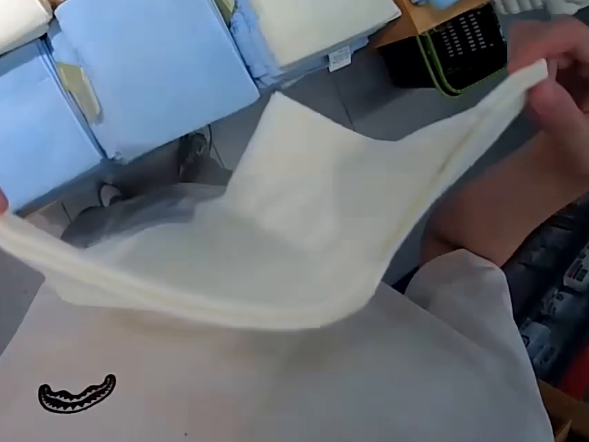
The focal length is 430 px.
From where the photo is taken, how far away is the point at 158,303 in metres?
0.144

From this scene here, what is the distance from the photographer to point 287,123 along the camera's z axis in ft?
1.408

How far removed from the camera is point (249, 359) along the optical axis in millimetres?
285

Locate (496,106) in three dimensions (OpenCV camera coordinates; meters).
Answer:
(0.095, -0.048, 0.172)

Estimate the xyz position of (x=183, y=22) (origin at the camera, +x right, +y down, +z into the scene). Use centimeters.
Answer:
(-10.5, -20.7, 39.6)

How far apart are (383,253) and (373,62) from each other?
1.900 meters

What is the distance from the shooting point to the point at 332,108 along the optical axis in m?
1.896

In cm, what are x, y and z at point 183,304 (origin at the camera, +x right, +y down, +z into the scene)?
(-3.9, 3.0, 14.6)

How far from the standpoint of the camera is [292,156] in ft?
1.364

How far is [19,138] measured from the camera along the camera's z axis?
41.7 cm

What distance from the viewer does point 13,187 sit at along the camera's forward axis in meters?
0.423

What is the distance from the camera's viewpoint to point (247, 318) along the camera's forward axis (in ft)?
0.495

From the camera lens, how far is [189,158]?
4.490 ft
